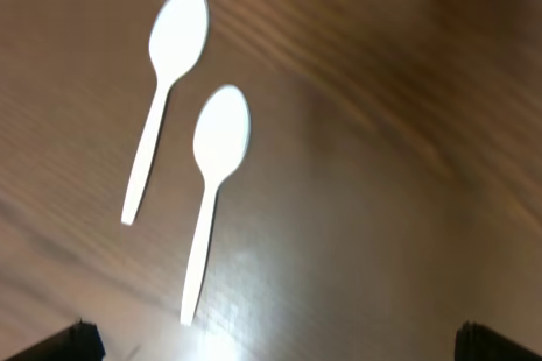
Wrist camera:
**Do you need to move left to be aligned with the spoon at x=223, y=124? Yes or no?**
yes

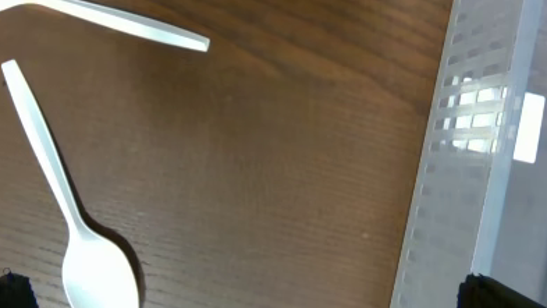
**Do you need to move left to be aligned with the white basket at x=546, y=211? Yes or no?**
no

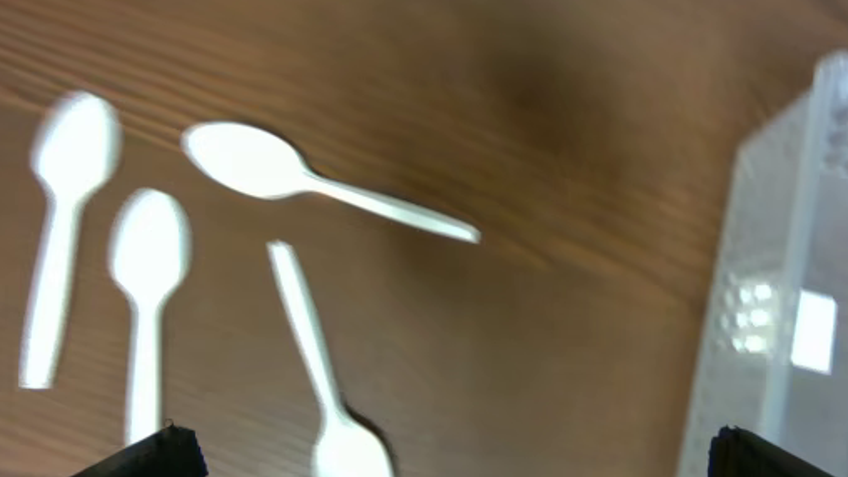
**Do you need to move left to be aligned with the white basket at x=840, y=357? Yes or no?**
no

